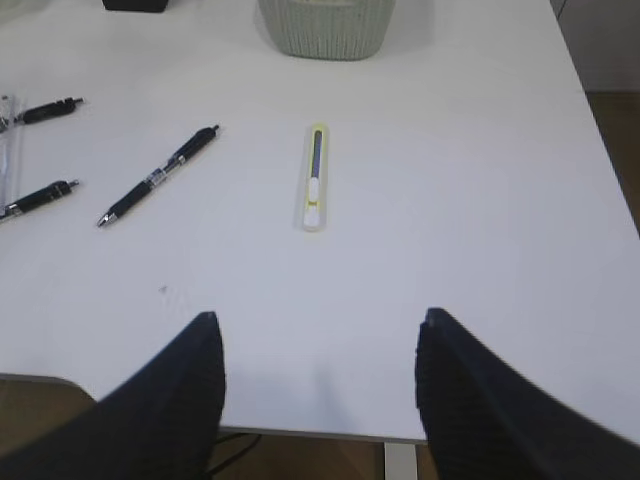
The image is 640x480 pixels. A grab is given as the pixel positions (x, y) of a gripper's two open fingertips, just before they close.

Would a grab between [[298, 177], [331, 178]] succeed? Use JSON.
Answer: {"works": true}

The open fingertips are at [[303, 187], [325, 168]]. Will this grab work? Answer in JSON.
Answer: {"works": false, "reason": "slips"}

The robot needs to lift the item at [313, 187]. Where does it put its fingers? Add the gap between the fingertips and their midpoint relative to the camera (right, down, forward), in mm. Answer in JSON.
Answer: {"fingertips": [[295, 177], [333, 178]], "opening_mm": 35, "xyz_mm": [-6, -39, 449]}

